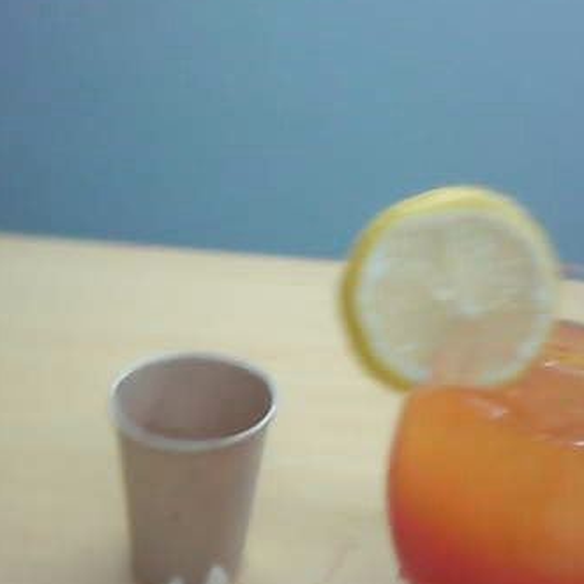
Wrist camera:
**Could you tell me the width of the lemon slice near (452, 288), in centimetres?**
5.4 cm

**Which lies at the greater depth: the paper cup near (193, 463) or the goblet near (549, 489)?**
the paper cup

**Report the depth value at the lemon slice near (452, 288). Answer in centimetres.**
19.0 cm

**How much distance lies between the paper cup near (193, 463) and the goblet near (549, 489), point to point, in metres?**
0.175 m

